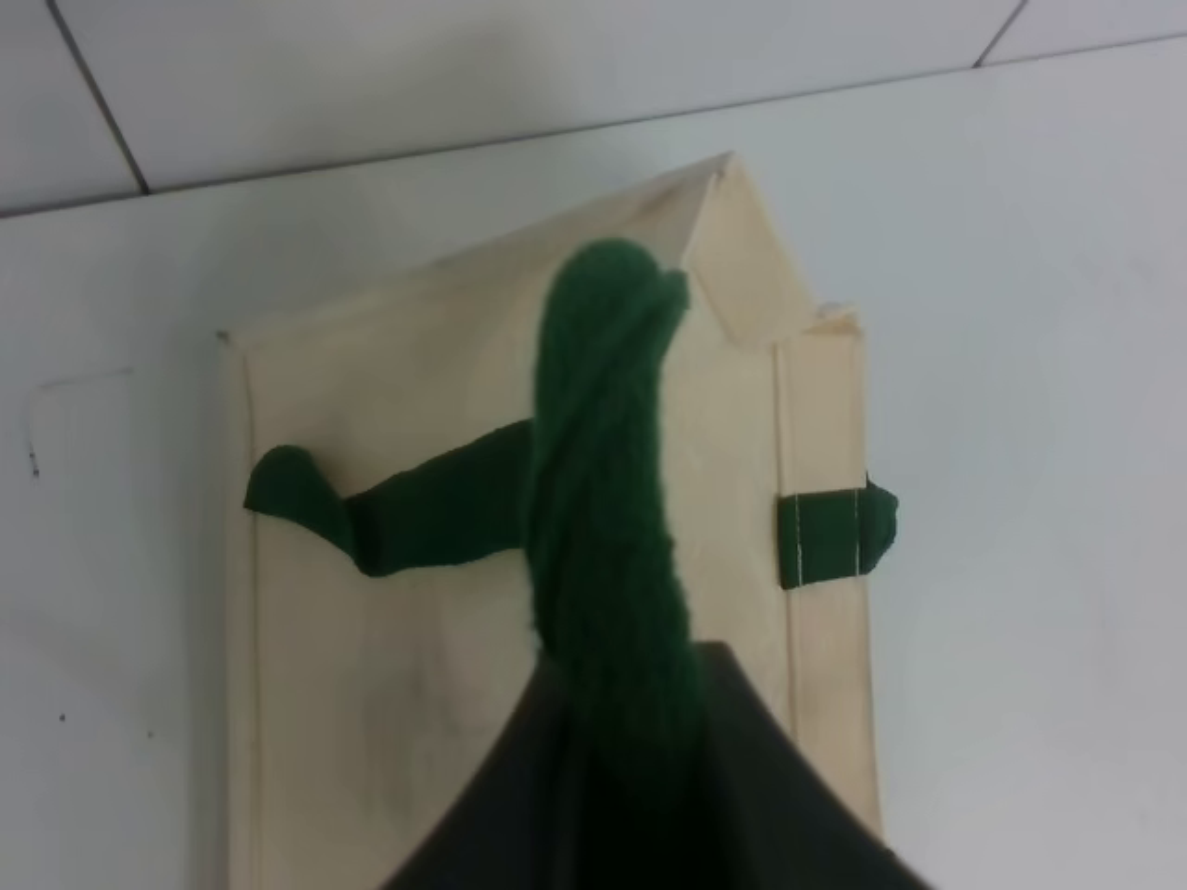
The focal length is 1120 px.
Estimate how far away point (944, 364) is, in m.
0.539
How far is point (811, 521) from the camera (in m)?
0.491
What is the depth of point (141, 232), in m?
0.520
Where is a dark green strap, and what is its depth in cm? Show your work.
Location: (835, 533)
Edge pixels: (829, 492), (845, 576)
Size in the image = √((845 − 829)² + (576 − 492)²) = 86 px
Actual size ≈ 3.7 cm
Depth = focal length × actual size ÷ size in the image = 1120 × 3.7 ÷ 86 = 48.2 cm
